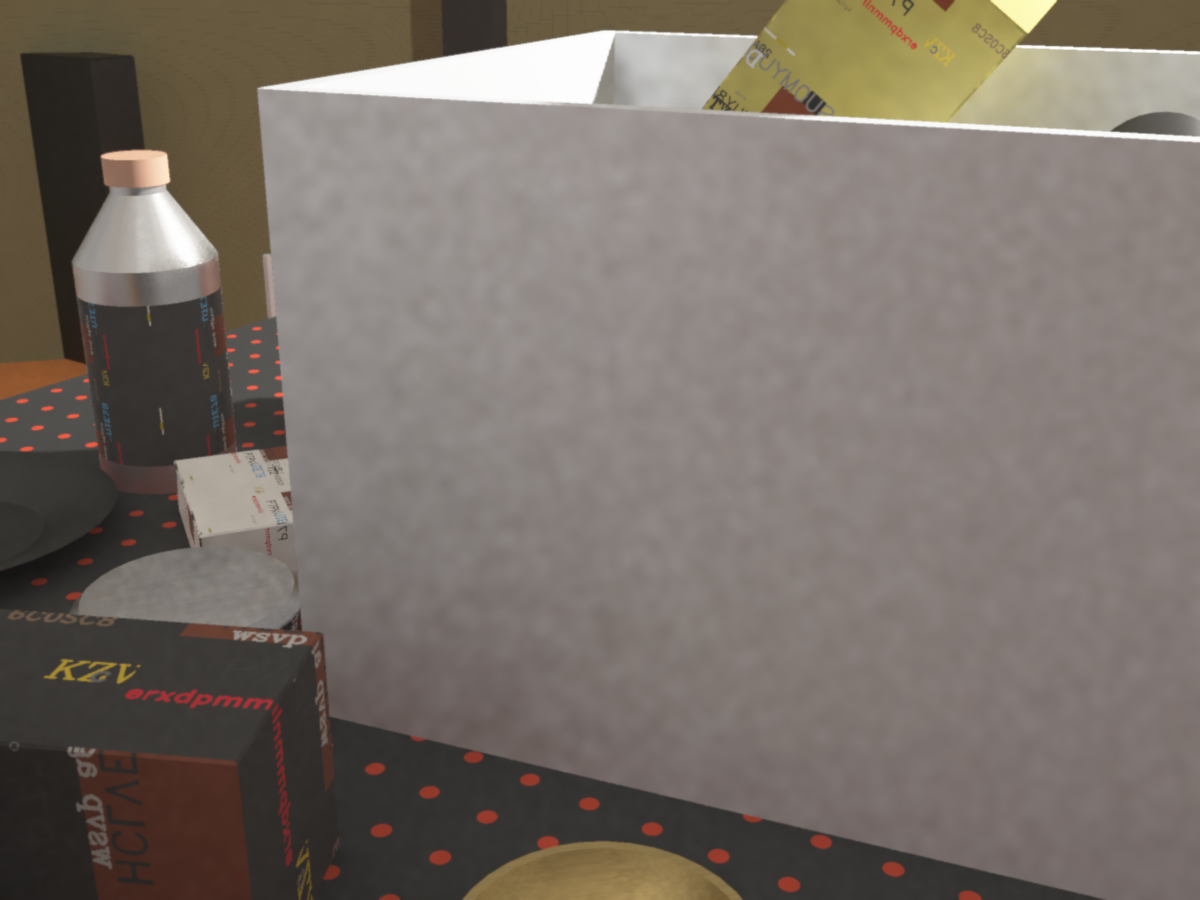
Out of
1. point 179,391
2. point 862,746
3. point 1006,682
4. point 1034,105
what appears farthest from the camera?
point 179,391

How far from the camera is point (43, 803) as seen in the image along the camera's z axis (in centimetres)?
32.9

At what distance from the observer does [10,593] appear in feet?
1.831

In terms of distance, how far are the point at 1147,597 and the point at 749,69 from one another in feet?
0.626

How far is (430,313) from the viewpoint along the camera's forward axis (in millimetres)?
401

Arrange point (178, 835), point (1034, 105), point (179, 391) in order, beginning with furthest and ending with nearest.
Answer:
1. point (179, 391)
2. point (1034, 105)
3. point (178, 835)

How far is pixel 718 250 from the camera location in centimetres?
36.1

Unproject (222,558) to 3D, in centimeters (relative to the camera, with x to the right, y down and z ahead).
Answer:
(-14.8, 4.3, 51.3)

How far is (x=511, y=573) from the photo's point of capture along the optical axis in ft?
1.388

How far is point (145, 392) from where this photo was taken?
0.639 metres

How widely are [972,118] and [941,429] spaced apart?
0.974 feet

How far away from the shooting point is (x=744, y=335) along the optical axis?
0.367m

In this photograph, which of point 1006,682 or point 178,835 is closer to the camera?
point 178,835

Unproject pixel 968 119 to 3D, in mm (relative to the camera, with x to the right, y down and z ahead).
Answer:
(170, -152, 602)

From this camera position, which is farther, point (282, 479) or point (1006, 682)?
point (282, 479)

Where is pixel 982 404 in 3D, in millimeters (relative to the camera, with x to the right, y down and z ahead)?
(102, -12, 350)

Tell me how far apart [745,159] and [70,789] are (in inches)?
9.35

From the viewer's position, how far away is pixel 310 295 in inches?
16.30

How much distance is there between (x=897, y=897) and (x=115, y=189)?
47.5 cm

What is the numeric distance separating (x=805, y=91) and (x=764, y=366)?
0.089m

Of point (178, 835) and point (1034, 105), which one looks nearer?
point (178, 835)

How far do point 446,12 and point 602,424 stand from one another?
302.6 centimetres

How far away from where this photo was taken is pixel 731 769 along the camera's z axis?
0.418m
